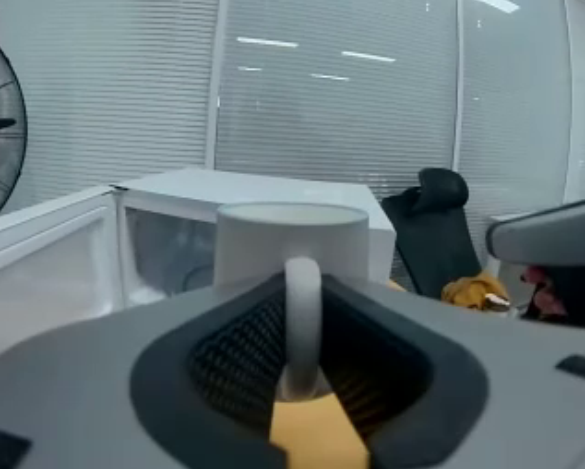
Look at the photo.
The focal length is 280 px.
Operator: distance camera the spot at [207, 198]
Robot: Its depth is about 40.9 centimetres.
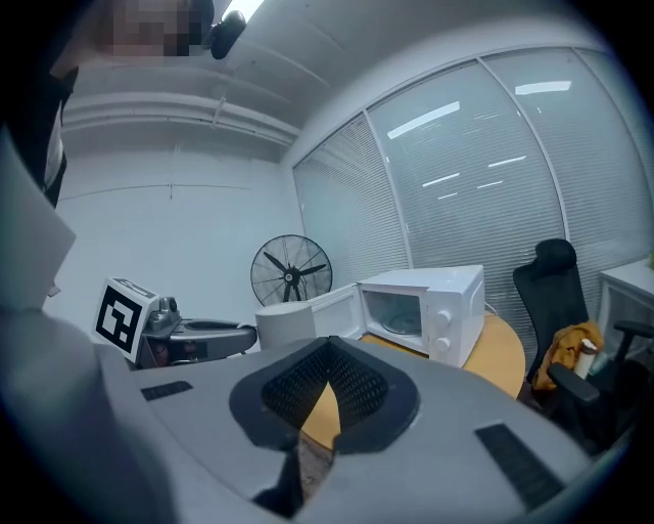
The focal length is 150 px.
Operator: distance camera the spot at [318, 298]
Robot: Its depth is about 55.6 centimetres.
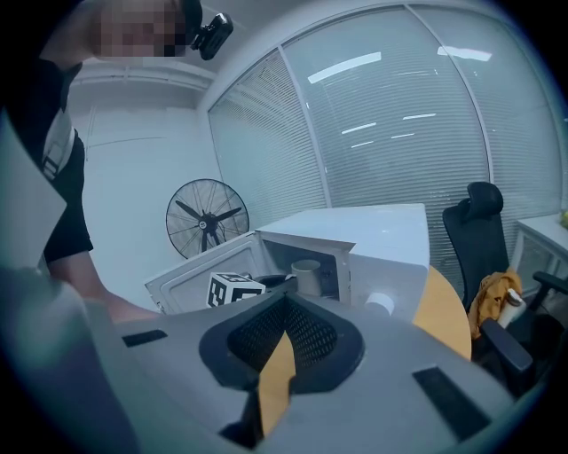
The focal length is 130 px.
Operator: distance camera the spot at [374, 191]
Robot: Its depth is about 69.2 centimetres.
